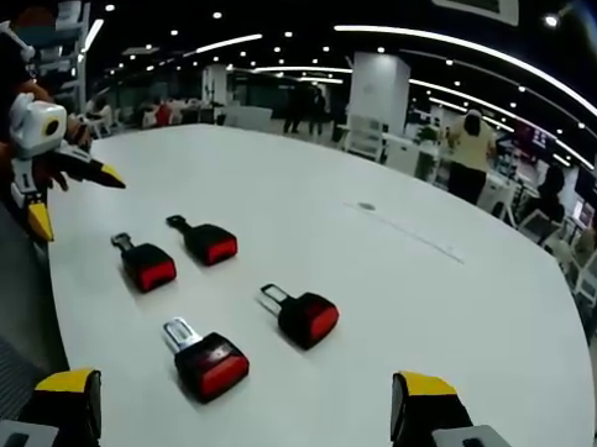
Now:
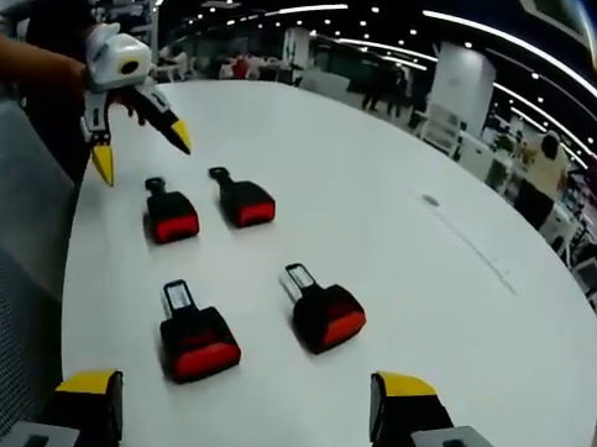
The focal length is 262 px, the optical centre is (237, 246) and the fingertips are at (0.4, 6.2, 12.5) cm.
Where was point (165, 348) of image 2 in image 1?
[181, 376]
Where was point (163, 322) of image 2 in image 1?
[176, 355]
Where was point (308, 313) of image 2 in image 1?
[291, 318]
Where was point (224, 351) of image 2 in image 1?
[236, 364]
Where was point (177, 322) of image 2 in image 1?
[186, 352]
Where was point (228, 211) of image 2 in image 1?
[195, 253]
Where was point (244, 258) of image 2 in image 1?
[220, 290]
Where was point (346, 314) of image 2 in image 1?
[322, 312]
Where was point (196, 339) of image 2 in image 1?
[210, 361]
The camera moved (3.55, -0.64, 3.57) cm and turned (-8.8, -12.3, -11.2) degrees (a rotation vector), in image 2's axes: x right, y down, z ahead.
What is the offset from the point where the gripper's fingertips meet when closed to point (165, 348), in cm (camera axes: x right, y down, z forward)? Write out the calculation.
Match in image 1: (181, 376)
Lens distortion: noticeable, but triangulation still works here
Corrected for the turn = (181, 376) rotated by (8.8, 12.3, 11.2) degrees = (221, 319)
Shift in x = 221 − 165 = 56 px
Pixels from centre = 221 − 237 = -16 px
Depth = (focal length × move right − pixels from centre × move ahead) ÷ shift = (262 × 3.55 − (-16) × 3.57) ÷ 56 = (930.1 − (-57.12)) ÷ 56 = 987.22 ÷ 56 = 17.6 cm
Right of the camera ≈ -5.3 cm
Down from the camera ≈ 7.4 cm
From the fingertips = (right, down, depth) − fingertips = (-5.3, 7.4, 17.6) − (0.4, 6.2, 12.5) = (-5.7, 1.2, 5.1) cm
Between the fingers? no
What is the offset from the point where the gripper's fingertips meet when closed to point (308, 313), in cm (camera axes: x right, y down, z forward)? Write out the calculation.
Match in image 1: (291, 318)
Lens distortion: small
Corrected for the turn = (291, 318) rotated by (8.8, 12.3, 11.2) degrees = (338, 294)
Shift in x = 338 − 308 = 30 px
Pixels from centre = 338 − 237 = 101 px
Depth = (focal length × move right − pixels from centre × move ahead) ÷ shift = (262 × 3.55 − 101 × 3.57) ÷ 30 = (930.1 − 360.57) ÷ 30 = 569.53 ÷ 30 = 19.0 cm
Right of the camera ≈ 5.4 cm
Down from the camera ≈ 5.0 cm
From the fingertips = (right, down, depth) − fingertips = (5.4, 5.0, 19.0) − (0.4, 6.2, 12.5) = (5.0, -1.2, 6.5) cm
Between the fingers? no
